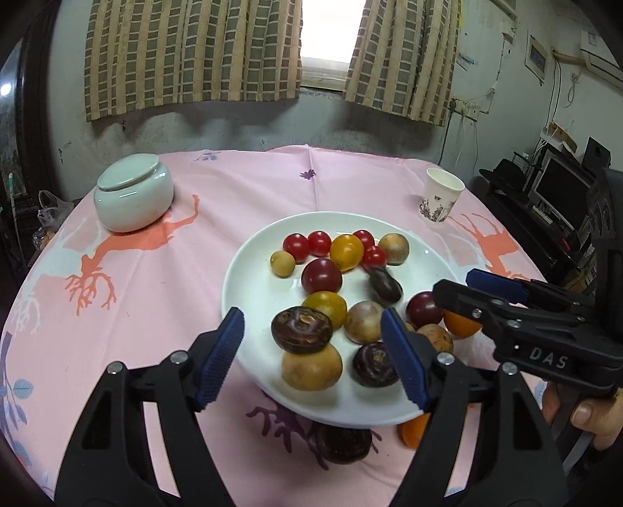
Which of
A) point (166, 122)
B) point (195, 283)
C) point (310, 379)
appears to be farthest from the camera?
point (166, 122)

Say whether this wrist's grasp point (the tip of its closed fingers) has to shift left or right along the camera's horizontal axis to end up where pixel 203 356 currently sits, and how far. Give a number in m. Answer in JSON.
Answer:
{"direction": "left", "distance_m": 0.039}

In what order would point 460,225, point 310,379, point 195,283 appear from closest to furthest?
point 310,379, point 195,283, point 460,225

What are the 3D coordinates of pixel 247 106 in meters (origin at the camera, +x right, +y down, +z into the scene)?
(-0.249, -0.546, 0.792)

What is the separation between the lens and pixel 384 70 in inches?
26.20

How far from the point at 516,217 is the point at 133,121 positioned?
1829mm

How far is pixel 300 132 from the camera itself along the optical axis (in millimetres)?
899

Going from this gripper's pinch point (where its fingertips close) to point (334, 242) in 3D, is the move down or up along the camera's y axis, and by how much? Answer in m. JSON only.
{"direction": "up", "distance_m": 0.040}

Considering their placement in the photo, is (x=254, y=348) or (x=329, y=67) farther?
(x=329, y=67)

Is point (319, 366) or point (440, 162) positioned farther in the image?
point (440, 162)

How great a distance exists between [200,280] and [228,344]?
16.9 centimetres

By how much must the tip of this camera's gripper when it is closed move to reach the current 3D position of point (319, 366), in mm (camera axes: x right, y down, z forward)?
(6, 49, 25)

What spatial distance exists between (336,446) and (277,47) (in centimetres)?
91.7

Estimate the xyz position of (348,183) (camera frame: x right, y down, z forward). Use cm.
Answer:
(6.8, -11.9, 42.8)

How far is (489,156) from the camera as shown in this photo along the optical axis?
1.03 meters

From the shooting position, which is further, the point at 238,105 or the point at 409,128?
the point at 409,128

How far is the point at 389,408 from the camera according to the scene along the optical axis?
14.8 centimetres

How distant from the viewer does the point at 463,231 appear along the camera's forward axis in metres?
0.37

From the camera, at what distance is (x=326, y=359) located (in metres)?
0.16

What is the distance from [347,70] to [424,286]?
90.8 cm

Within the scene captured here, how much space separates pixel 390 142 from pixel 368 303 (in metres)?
0.98

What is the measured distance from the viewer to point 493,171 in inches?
38.10

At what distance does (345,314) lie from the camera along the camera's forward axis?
20.2 cm

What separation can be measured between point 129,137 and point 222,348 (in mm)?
1114

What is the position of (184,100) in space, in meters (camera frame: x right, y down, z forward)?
(-0.440, -0.507, 0.629)

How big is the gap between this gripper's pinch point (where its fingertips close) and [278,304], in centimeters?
10.6

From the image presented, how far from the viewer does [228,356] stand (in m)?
0.09
